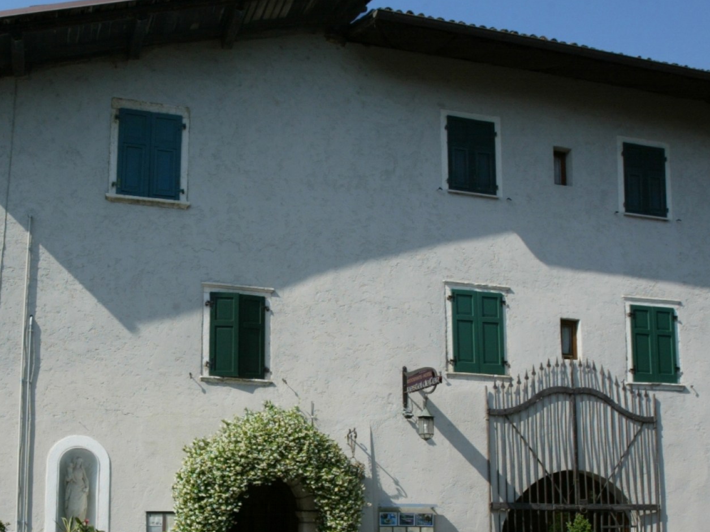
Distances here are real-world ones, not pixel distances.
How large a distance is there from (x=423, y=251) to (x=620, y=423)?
153 inches

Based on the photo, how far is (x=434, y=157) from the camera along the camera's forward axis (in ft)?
54.0

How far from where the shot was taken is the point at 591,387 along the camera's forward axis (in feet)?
54.4

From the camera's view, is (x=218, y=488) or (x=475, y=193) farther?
(x=475, y=193)

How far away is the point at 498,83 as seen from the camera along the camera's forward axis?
1715cm

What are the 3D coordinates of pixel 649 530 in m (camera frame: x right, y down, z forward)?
(4.25, 3.81, 16.46)

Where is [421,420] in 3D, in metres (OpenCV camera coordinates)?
(0.88, 2.05, 15.08)

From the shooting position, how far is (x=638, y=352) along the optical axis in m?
17.1

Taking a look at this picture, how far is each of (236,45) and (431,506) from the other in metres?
6.79

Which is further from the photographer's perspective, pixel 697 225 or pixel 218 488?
pixel 697 225

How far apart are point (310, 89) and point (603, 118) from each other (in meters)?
4.88

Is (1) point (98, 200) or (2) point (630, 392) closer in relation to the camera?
(1) point (98, 200)

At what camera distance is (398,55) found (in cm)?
1657

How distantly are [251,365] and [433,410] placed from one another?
2654 mm

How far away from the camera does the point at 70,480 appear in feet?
44.1

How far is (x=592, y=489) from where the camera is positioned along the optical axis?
1632 centimetres

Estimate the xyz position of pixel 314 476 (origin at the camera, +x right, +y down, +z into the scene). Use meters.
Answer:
(-0.49, 2.56, 13.86)

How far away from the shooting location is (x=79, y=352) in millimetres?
13787

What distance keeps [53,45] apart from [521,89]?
7.05m

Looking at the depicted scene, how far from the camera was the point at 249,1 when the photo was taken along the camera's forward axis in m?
14.6

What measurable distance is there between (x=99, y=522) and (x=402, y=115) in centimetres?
705
